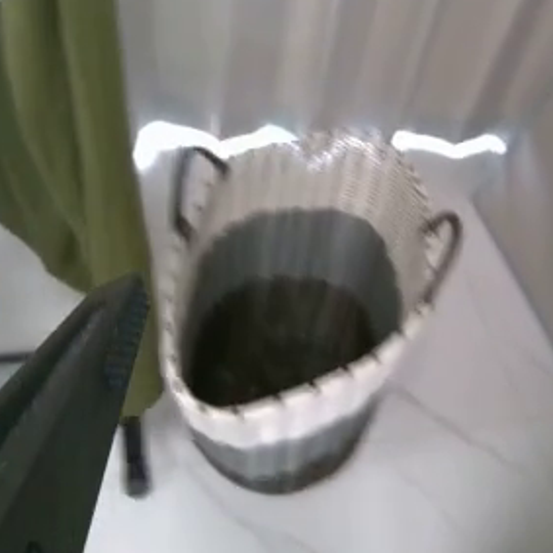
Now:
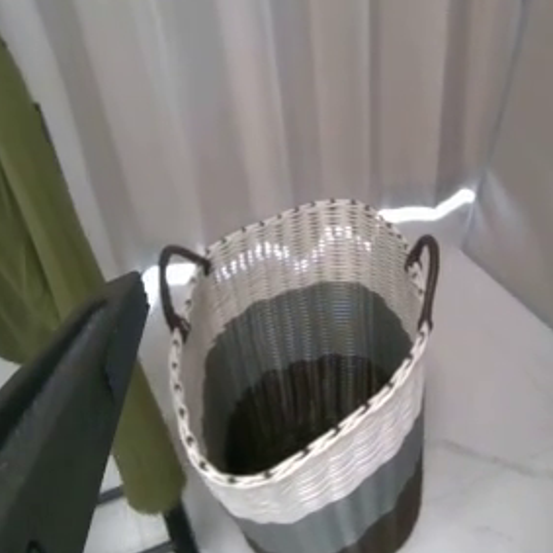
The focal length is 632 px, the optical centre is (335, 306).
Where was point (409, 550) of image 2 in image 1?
[338, 479]
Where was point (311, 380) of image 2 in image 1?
[292, 297]
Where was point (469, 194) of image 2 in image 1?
[497, 144]
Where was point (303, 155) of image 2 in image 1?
[347, 57]
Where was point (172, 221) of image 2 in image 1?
[192, 85]
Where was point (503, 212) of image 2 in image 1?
[525, 176]
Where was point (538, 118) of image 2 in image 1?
out of view
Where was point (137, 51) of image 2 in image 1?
out of view
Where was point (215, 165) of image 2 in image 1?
[254, 41]
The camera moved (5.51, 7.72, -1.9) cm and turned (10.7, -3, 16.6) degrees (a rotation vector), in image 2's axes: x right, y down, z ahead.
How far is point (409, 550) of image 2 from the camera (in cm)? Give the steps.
In image 1: (338, 479)
Lens distortion: small
With the camera's turn undone = (338, 479) rotated by (-10.7, 3, -16.6) degrees = (443, 600)
Disparity in y = 600 − 550 = 50 px
Pixels from centre = 600 − 306 = 294 px
Depth = (focal length × move down − pixels from centre × move ahead) ÷ disparity = (632 × 7.72 − 294 × (-1.9)) ÷ 50 = (4879.04 − (-558.6)) ÷ 50 = 5437.64 ÷ 50 = 108.8 cm
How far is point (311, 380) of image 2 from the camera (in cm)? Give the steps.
In image 1: (292, 297)
Lens distortion: small
With the camera's turn undone = (292, 297) rotated by (-10.7, 3, -16.6) degrees = (341, 423)
Disparity in y = 423 − 380 = 43 px
Pixels from centre = 423 − 306 = 117 px
Depth = (focal length × move down − pixels from centre × move ahead) ÷ disparity = (632 × 7.72 − 117 × (-1.9)) ÷ 43 = (4879.04 − (-222.3)) ÷ 43 = 5101.34 ÷ 43 = 118.6 cm
